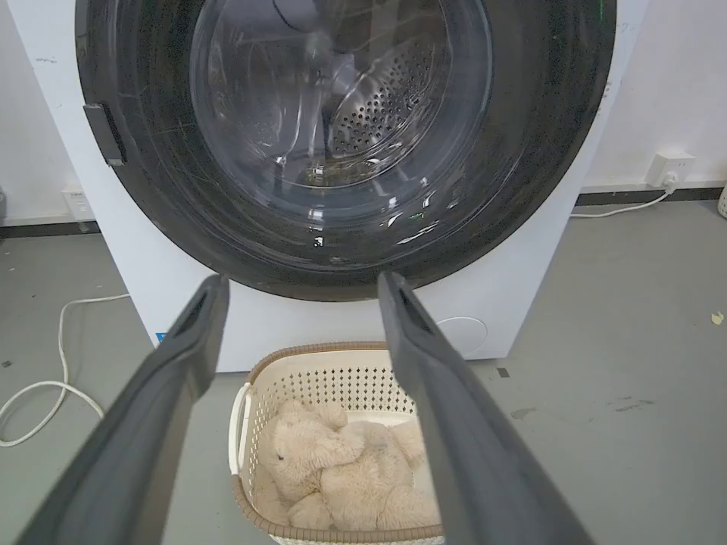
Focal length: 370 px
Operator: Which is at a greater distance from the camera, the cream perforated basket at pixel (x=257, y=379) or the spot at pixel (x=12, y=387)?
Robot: The spot at pixel (x=12, y=387)
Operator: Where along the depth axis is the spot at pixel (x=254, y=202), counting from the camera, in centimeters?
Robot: 44.6 cm
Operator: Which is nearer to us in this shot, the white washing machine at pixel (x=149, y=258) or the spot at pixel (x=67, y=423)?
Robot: The white washing machine at pixel (x=149, y=258)
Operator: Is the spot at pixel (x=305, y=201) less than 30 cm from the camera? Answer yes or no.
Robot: No
